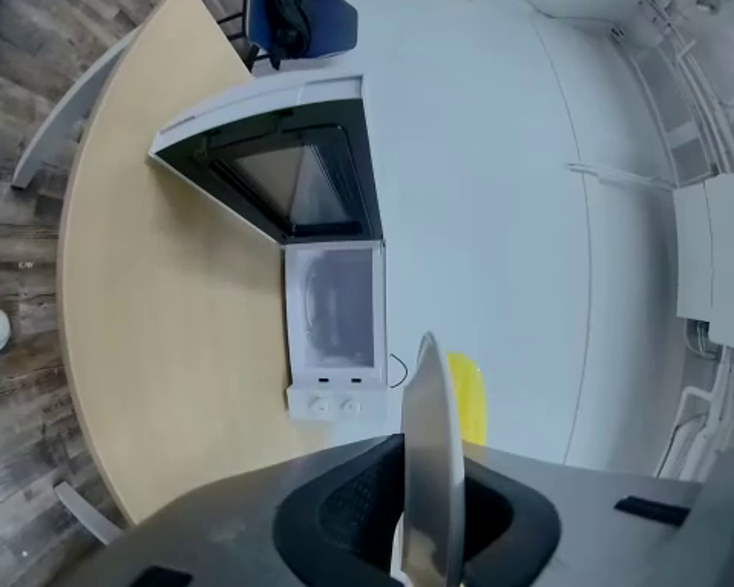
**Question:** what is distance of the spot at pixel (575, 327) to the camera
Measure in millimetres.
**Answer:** 885 millimetres.

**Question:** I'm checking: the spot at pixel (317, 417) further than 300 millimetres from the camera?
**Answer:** Yep.

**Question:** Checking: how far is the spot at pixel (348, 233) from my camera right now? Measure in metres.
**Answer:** 0.445 metres.

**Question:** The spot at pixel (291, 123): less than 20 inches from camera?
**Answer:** Yep.

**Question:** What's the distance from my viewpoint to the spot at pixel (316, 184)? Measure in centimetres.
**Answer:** 30.2 centimetres.

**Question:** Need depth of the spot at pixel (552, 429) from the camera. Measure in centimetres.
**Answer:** 89.1 centimetres.

